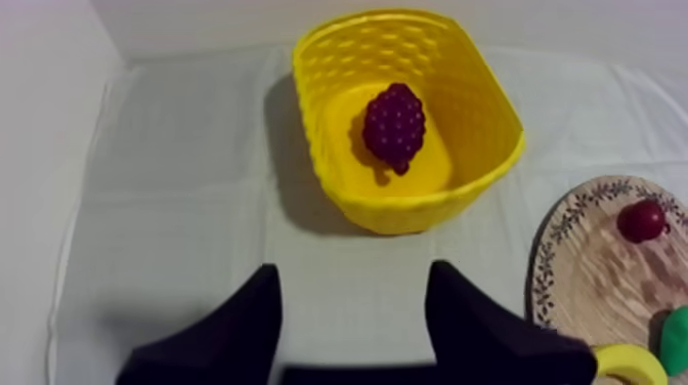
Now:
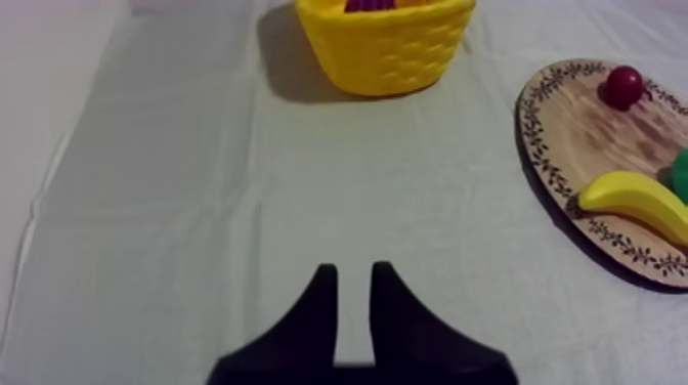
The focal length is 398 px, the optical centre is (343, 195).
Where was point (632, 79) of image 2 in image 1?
[654, 217]
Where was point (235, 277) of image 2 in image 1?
out of view
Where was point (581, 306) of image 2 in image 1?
out of view
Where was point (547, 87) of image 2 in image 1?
[568, 222]
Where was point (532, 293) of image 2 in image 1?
out of view
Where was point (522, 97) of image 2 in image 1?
[541, 239]
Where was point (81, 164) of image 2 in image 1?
[91, 273]
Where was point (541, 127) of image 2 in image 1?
[551, 279]
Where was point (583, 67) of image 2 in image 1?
[609, 187]
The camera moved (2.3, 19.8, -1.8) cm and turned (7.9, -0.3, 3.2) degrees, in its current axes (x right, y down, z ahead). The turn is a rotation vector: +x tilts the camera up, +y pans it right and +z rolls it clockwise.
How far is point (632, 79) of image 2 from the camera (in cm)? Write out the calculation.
In image 1: (654, 217)
Lens distortion: too large to triangulate
Depth by eye: about 37.1 cm
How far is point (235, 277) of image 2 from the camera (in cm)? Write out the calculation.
In image 1: out of view, so can't triangulate
Depth by eye: about 31.0 cm
